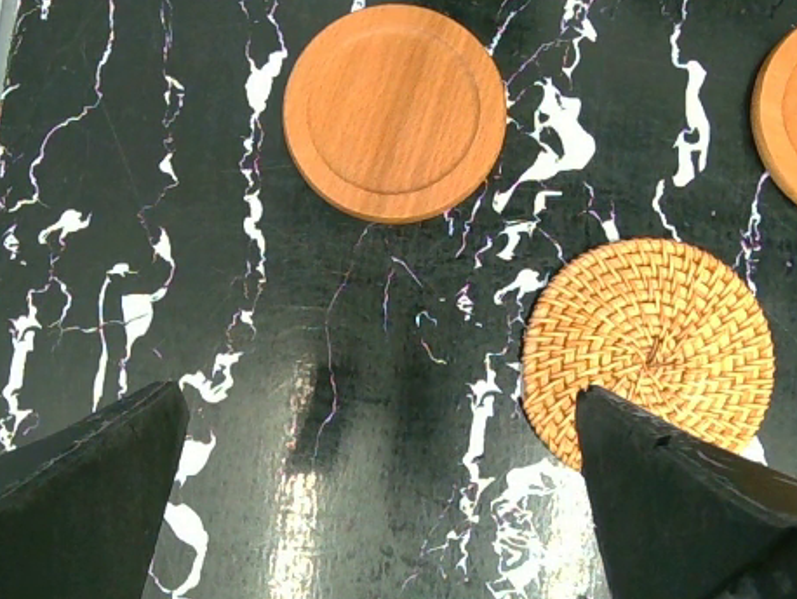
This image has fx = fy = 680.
Prompt: Which way across the photo must the wooden coaster at pixel column 394, row 94 be dragged so that it reaches the woven coaster at pixel column 649, row 321? Answer right or left.
Response: right

Prompt: Image-space vertical direction needed to move the wooden coaster at pixel column 394, row 94 onto the woven coaster at pixel column 649, row 321: up or down?
Response: down

